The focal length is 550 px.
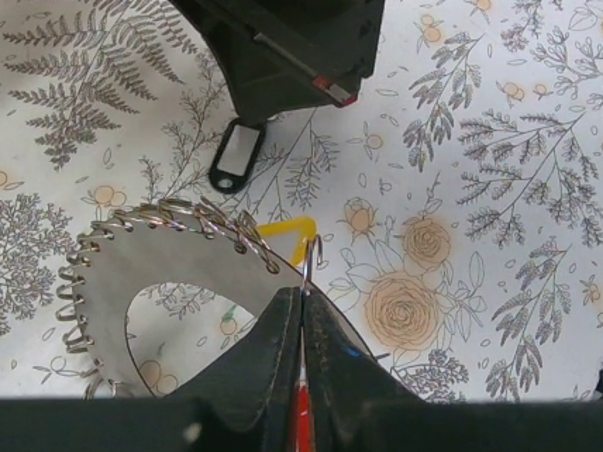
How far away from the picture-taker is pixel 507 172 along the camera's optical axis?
1.052ft

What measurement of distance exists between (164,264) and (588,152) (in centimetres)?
27.0

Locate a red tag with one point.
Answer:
(302,423)

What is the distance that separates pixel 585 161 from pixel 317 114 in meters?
0.165

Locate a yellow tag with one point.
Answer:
(290, 228)

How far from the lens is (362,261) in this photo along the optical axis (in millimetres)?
290

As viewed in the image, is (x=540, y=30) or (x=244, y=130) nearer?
(x=244, y=130)

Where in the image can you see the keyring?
(171, 261)

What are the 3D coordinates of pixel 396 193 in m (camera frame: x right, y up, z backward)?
(0.053, 0.018, -0.306)

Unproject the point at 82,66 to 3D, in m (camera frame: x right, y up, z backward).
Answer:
(-0.121, 0.088, -0.308)

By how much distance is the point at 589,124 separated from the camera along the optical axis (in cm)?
34.1

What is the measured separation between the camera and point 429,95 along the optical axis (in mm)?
332

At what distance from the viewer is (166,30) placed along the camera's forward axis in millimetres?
323

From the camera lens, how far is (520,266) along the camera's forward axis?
11.85 inches

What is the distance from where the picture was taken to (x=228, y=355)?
9.7 cm

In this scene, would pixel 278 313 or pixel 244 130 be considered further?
pixel 244 130

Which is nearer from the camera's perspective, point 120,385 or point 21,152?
point 120,385

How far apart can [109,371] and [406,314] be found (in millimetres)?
146

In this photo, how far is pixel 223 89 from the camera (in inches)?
12.38

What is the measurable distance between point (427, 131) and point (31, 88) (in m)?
0.221
